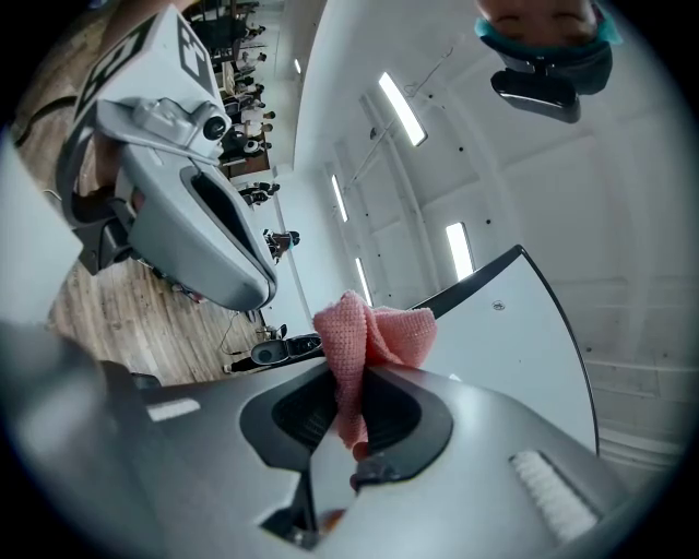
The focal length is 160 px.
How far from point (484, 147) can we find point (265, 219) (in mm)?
4907

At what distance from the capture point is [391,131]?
2.338m

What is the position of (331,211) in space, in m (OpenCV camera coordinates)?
(-0.608, -1.961, 4.662)

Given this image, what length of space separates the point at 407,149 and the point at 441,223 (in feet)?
4.524

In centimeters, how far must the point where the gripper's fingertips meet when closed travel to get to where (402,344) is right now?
4.2

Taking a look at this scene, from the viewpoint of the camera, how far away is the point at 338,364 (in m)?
0.094

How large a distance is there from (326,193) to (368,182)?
174.2cm

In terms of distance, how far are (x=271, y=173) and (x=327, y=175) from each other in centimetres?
169.8

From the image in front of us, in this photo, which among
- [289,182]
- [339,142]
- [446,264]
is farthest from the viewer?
[289,182]

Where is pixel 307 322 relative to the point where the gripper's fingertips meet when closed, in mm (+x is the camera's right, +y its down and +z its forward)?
(-1300, 1281, 4539)

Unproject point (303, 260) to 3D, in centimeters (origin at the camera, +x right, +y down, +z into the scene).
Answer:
(-138.0, -47.7, 452.0)

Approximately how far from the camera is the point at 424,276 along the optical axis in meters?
2.603

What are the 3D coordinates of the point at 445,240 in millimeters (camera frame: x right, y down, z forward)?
(1418, -557, 2284)

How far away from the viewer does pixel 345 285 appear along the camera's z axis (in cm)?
486.6

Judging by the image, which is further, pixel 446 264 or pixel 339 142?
pixel 339 142

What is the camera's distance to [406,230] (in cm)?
257.9

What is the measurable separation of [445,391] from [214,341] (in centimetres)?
252.2

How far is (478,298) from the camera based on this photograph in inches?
7.28

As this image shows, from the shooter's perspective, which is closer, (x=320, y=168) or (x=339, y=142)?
(x=339, y=142)

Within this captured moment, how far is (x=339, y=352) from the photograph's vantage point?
95mm

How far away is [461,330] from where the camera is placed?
159 mm

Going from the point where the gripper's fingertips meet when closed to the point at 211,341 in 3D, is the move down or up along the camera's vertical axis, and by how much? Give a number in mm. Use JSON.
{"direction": "down", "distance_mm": 736}

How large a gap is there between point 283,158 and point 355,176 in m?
2.892

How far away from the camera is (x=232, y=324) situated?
2.346 m

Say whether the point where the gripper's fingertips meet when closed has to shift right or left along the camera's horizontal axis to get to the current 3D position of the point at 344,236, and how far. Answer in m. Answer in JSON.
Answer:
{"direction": "left", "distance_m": 0.206}

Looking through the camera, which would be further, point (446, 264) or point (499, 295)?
point (446, 264)

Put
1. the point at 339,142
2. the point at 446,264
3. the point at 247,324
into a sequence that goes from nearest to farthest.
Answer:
the point at 446,264 → the point at 247,324 → the point at 339,142
